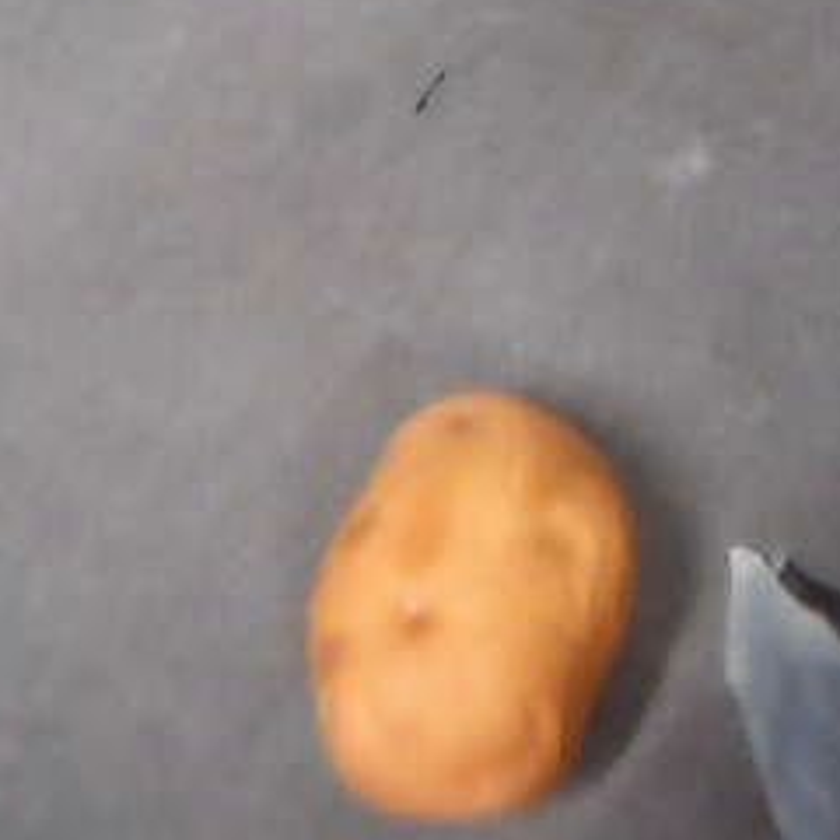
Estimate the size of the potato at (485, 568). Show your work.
Physical size ≈ 8.8 cm
Edge pixels: (387, 808), (551, 410)
Size in the image = √((551 - 387)² + (808 - 410)²) = 430 px
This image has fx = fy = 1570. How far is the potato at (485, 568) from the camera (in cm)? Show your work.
Depth = focal length × physical size / size in the image = 1570 × 8.8 / 430 = 32.1 cm
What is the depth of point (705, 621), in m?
0.35
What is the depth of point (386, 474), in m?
0.33
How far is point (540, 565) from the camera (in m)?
0.31
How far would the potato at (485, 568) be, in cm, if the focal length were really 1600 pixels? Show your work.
Depth = focal length × physical size / size in the image = 1600 × 8.8 / 430 = 32.7 cm
